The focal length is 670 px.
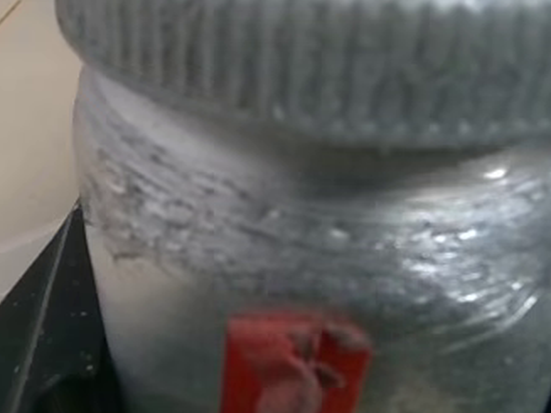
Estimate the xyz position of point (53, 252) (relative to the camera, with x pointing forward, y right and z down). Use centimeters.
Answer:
(7.2, -2.5, 0.5)

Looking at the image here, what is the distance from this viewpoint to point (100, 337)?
0.062 metres

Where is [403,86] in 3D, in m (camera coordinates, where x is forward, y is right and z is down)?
(0.052, 0.010, -0.009)

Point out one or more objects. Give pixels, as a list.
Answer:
- jar [341, 295]

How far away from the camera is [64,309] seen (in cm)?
6.5

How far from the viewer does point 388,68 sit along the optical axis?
51mm

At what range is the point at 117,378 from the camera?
0.206 feet

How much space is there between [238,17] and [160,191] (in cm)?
1.5

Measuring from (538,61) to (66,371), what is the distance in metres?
0.047

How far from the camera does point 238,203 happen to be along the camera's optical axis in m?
0.054

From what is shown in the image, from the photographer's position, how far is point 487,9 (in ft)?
0.162

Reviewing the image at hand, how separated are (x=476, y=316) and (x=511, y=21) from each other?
0.024 m

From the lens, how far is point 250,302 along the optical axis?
55mm

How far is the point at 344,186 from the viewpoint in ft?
0.178
